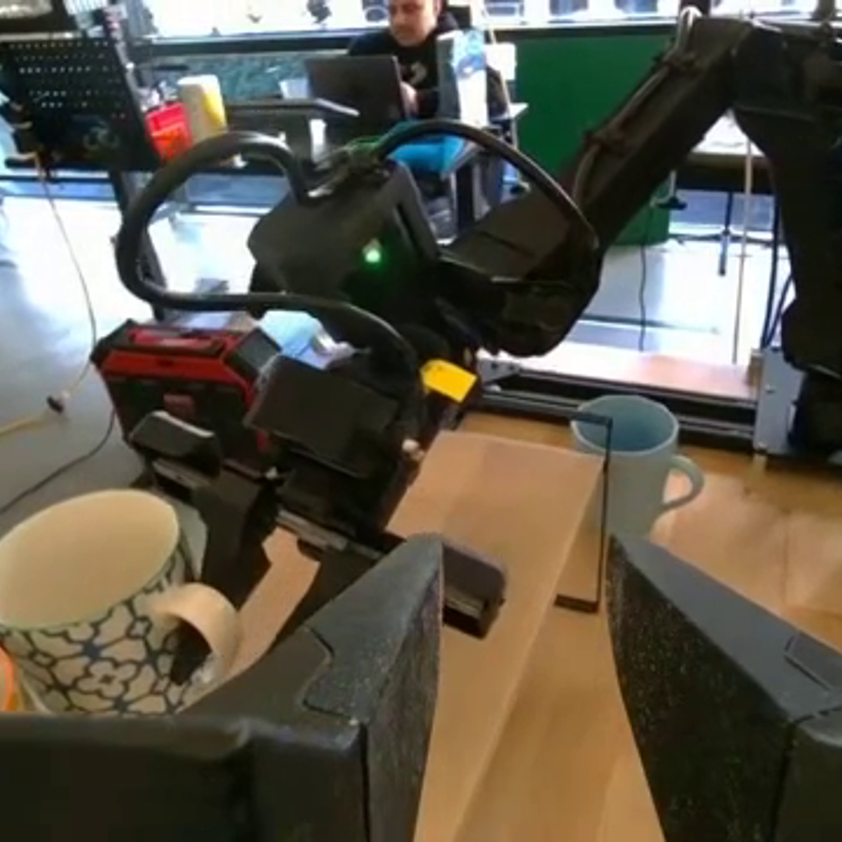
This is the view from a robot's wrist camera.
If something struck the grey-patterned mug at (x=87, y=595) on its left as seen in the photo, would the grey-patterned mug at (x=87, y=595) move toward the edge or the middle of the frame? the middle
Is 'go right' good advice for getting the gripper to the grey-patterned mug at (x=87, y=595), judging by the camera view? no
